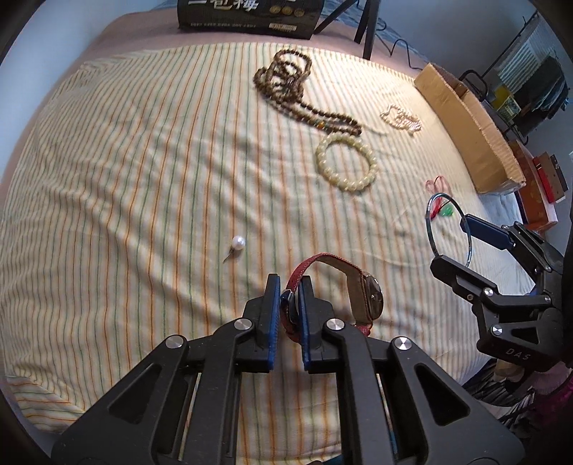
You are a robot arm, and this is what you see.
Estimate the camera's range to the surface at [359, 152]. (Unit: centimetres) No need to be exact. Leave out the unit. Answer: 19
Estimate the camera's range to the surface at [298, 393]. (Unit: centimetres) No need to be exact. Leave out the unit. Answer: 11
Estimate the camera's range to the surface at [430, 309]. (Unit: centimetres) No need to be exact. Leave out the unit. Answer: 16
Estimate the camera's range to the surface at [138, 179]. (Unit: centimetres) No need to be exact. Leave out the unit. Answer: 13
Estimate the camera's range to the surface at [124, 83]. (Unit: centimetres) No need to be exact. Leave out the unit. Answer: 16
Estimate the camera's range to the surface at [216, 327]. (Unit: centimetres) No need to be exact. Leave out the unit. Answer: 12
